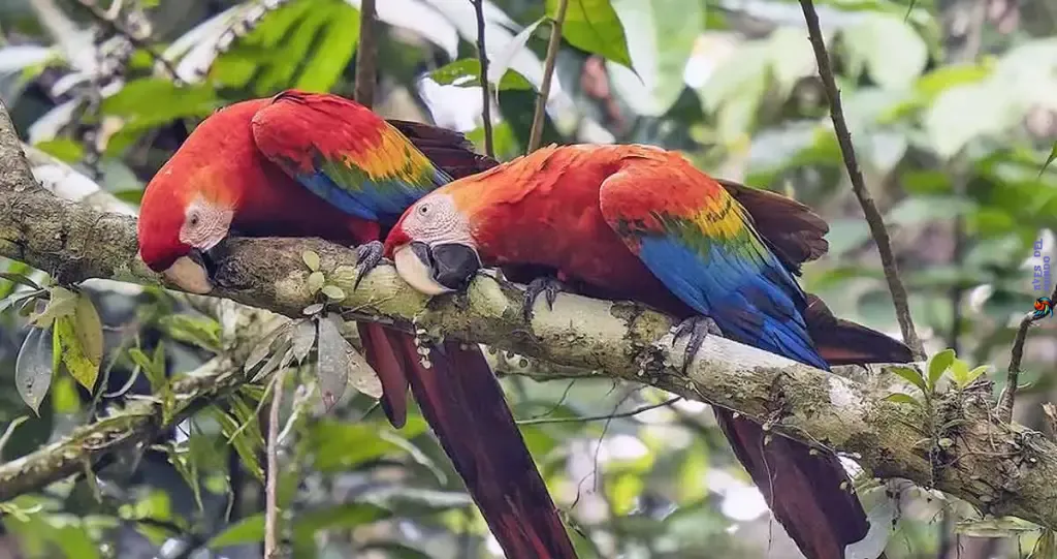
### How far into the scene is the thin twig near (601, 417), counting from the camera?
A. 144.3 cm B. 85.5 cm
A

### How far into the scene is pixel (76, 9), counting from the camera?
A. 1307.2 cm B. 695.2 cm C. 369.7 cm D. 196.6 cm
D

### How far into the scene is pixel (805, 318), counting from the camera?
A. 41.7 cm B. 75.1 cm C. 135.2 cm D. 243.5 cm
C

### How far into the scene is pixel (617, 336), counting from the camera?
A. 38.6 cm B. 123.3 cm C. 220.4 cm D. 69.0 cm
B

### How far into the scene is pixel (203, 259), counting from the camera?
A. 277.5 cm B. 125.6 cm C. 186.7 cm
B

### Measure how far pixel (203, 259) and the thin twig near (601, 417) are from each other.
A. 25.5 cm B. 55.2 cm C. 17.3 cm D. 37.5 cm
D

